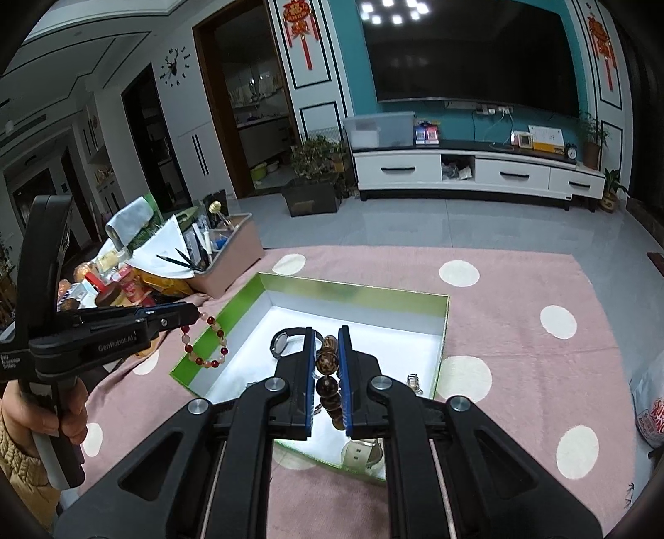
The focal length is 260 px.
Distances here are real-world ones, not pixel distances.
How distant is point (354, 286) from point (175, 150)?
320.9 centimetres

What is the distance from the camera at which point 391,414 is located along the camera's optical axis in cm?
6.0

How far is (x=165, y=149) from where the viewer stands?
3.239m

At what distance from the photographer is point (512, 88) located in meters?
1.100

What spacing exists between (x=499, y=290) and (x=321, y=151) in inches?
68.41

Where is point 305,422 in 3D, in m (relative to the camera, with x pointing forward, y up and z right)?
(0.062, -0.043, -0.006)

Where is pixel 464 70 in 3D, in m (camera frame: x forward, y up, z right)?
(1.185, 1.392, 0.949)

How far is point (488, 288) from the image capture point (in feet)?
1.152

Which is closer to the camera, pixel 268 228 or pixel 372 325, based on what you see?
pixel 372 325

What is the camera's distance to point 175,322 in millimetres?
175

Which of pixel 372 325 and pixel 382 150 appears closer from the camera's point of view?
pixel 372 325

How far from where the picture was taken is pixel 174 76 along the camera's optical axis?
1807 mm

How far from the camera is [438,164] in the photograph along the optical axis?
147.9 cm

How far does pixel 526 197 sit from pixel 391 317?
180.2cm

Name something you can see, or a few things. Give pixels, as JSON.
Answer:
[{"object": "brown wooden bead bracelet", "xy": [327, 375]}]

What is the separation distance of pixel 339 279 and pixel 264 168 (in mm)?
3125

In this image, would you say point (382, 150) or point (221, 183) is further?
point (221, 183)

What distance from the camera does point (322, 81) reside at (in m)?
1.603
